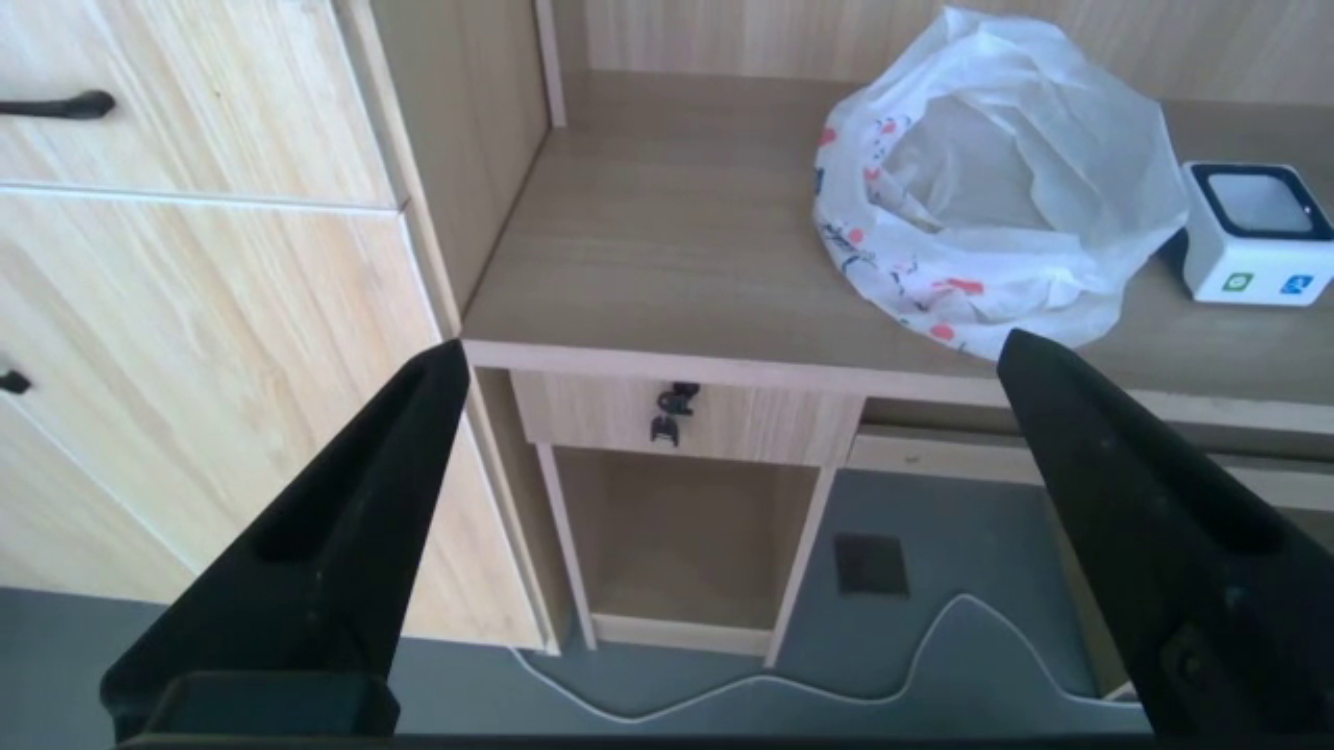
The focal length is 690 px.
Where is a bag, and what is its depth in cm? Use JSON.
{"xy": [1001, 167], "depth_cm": 64.2}
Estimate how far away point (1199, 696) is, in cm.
8.0
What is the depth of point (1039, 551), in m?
1.115
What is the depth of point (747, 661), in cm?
101.0
